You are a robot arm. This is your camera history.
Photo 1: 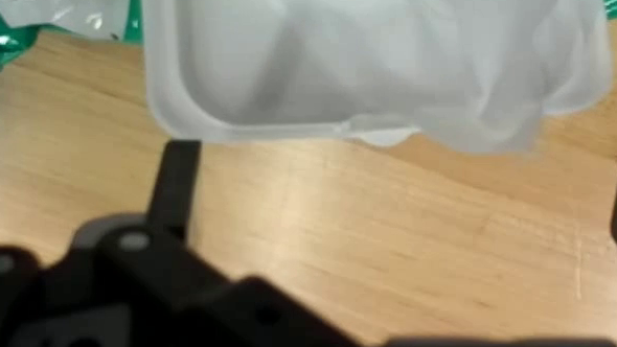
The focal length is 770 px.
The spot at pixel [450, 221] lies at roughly 29 cm from the camera.
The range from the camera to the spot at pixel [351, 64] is 18 cm.
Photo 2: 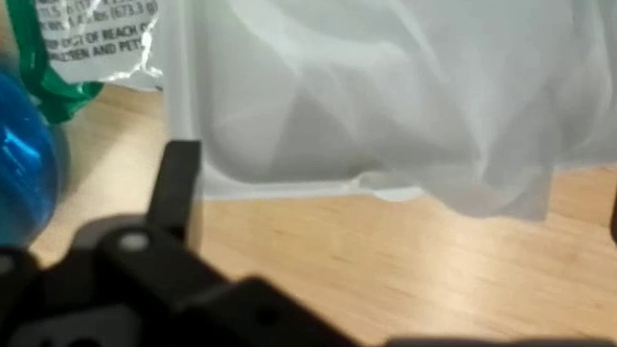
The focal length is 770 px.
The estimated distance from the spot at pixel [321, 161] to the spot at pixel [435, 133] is 3 cm.
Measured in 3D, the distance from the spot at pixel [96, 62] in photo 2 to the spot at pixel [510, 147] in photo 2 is 11 cm.
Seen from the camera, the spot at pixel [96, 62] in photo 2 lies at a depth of 21 cm.
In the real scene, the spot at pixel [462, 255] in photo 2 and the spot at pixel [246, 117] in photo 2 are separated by 13 cm, point to point.
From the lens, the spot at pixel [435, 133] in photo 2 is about 17 cm away.
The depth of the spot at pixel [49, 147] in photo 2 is 27 cm.
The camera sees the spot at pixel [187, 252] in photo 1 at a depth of 11 cm.
